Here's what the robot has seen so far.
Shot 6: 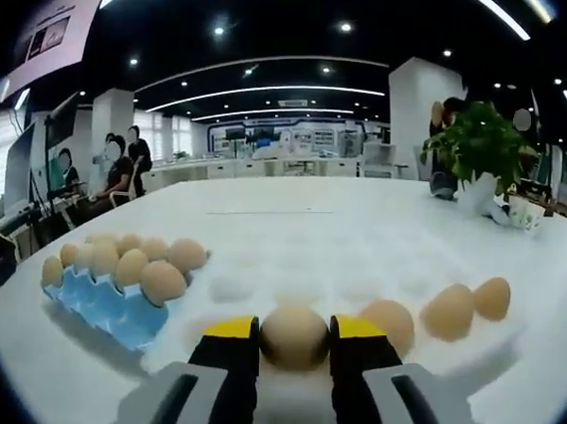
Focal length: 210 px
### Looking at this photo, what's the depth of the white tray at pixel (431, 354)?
8 centimeters

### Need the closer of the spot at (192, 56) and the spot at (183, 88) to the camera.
The spot at (192, 56)

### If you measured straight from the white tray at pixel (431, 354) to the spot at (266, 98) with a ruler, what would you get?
582 centimeters

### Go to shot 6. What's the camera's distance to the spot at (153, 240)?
20 centimeters

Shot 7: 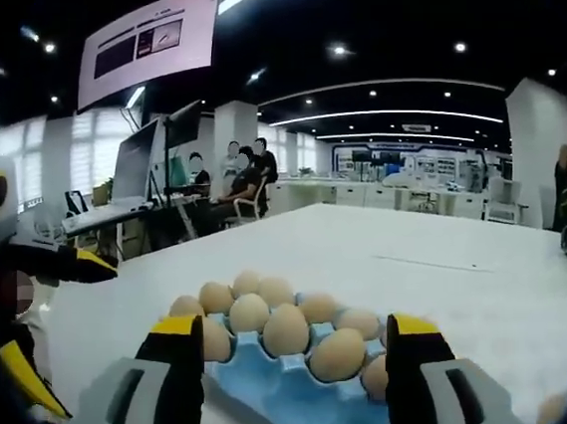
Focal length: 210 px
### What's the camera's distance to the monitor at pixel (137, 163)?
51 centimeters

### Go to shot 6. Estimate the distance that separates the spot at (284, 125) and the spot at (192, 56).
300 centimeters

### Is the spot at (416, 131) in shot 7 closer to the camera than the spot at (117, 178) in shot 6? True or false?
False

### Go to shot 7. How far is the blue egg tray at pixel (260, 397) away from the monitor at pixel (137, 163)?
65 centimeters

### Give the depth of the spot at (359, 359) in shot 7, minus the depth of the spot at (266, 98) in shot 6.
-487 centimeters

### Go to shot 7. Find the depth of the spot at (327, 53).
261 centimeters

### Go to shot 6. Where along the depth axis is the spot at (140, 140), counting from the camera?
279 centimeters

